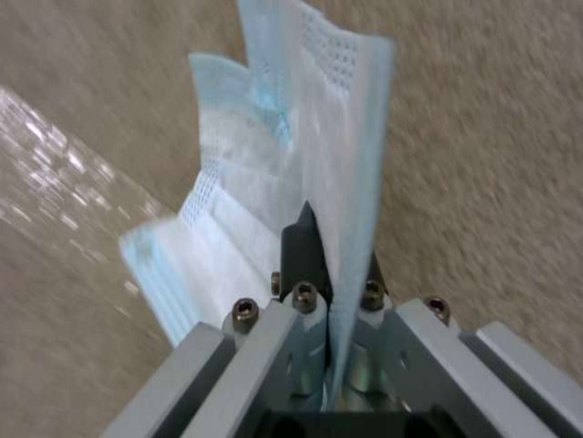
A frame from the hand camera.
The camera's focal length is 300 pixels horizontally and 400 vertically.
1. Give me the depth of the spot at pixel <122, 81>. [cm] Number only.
14.7
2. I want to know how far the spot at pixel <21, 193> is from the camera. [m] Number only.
0.137
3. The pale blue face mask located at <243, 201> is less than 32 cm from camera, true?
Yes
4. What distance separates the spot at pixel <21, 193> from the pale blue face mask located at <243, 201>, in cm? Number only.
10.2
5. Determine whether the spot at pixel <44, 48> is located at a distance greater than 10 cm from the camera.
Yes
